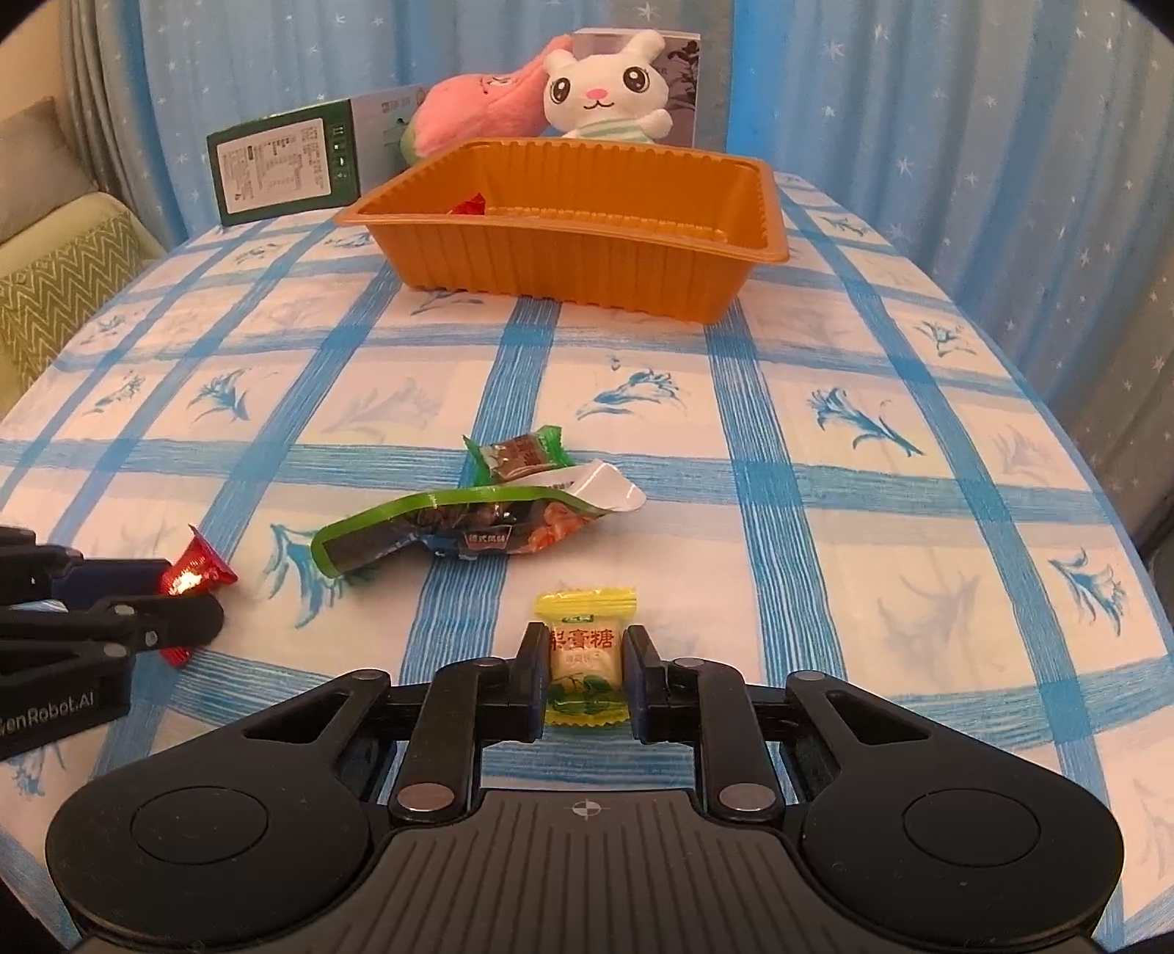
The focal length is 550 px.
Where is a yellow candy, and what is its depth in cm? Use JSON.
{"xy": [585, 664], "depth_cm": 13.5}
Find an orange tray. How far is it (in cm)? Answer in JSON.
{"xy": [557, 253], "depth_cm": 28.7}
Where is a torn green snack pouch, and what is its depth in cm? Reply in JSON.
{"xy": [456, 531], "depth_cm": 17.8}
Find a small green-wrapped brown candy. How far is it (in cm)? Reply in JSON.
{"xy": [523, 456], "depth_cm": 21.2}
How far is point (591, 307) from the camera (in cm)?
32.1
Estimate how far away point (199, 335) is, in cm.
31.7
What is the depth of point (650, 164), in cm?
38.6
